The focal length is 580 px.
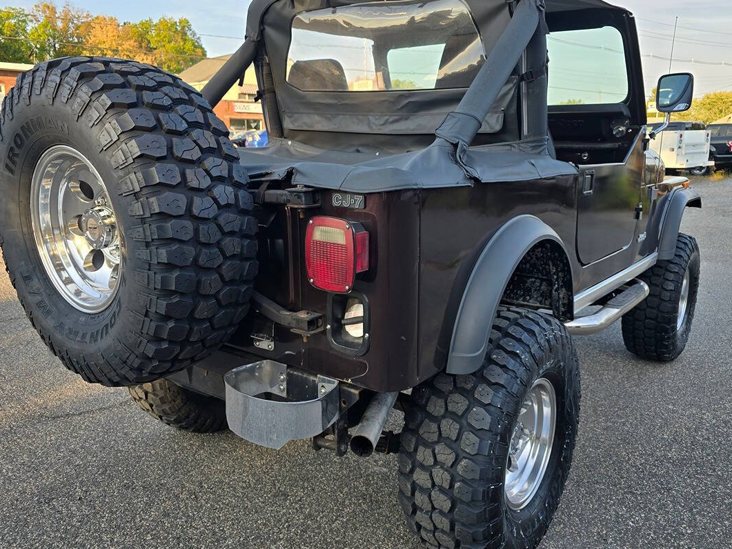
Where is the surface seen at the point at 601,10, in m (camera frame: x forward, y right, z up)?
(3.58, 1.49, 1.68)

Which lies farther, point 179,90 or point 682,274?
point 682,274

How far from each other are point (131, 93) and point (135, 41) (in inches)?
2865

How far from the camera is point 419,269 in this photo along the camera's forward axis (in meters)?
1.82

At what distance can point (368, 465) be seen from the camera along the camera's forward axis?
9.68ft

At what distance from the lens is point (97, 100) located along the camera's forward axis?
1812 mm

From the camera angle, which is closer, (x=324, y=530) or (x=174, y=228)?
(x=174, y=228)

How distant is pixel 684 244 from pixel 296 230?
356cm

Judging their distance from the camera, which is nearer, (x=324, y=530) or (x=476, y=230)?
(x=476, y=230)

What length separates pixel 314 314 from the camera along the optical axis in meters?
1.91

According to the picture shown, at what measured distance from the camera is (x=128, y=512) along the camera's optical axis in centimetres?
259

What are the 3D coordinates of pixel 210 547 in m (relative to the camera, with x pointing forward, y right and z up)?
(2.37, -0.62, -1.09)

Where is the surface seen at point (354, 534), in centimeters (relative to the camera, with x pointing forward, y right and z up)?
(244, -4, -108)

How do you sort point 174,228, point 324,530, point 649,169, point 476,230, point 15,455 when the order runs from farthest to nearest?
1. point 649,169
2. point 15,455
3. point 324,530
4. point 476,230
5. point 174,228

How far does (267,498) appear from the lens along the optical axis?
2678mm

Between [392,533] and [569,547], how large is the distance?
28.3 inches

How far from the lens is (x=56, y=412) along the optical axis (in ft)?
11.4

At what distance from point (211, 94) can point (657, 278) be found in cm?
325

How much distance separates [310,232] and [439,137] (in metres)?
0.60

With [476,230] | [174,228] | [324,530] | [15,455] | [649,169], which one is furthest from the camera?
[649,169]

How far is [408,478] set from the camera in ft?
6.91

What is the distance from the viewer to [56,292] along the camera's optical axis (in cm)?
226

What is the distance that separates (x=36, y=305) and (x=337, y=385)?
1.23 m
